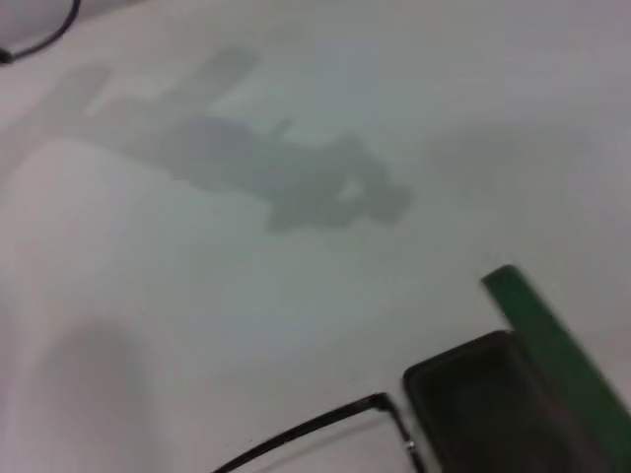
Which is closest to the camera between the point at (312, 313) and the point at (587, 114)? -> the point at (312, 313)
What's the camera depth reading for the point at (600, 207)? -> 33.8cm
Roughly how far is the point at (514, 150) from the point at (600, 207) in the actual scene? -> 6.4cm
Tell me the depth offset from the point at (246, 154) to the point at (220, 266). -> -6.2cm
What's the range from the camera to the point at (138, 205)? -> 40.6cm
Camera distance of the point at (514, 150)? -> 37.4cm
